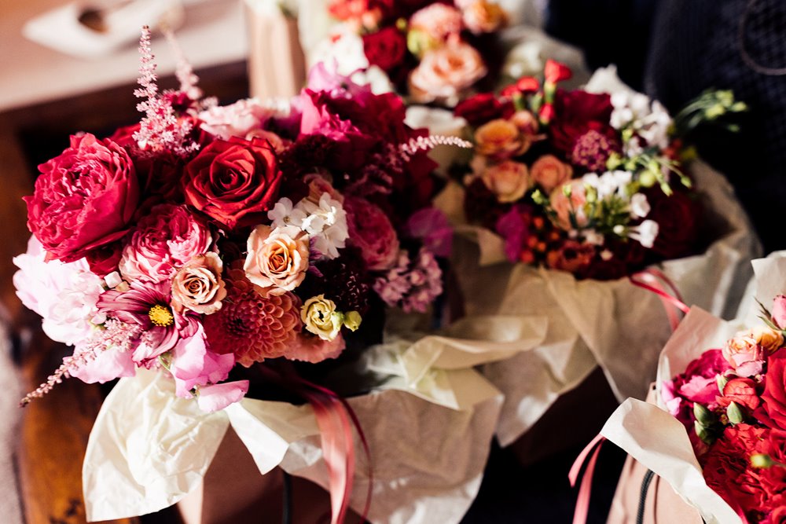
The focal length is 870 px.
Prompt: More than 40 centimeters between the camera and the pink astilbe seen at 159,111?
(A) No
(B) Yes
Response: (B) Yes

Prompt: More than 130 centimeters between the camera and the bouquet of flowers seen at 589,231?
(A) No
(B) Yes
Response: (A) No

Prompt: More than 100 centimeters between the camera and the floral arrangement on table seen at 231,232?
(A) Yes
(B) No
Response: (B) No

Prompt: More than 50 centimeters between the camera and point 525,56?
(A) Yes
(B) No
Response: (A) Yes

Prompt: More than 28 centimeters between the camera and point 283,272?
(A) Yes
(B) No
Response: (A) Yes

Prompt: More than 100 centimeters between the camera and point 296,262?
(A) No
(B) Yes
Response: (A) No

